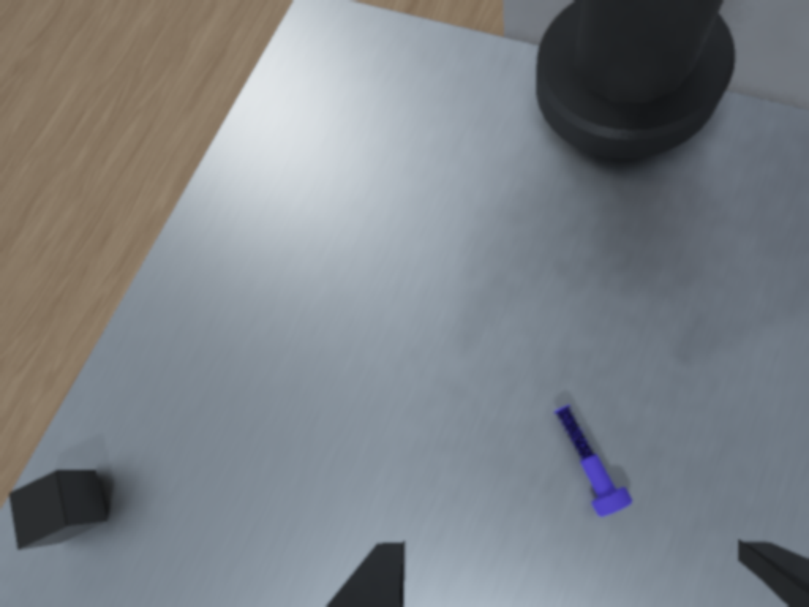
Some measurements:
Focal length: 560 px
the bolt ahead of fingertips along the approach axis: 3.3 inches
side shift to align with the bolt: right by 1.3 inches
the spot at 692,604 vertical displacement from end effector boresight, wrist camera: down by 2.2 inches
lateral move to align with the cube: left by 7.9 inches
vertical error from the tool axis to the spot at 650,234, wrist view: up by 3.6 inches
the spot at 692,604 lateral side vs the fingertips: right
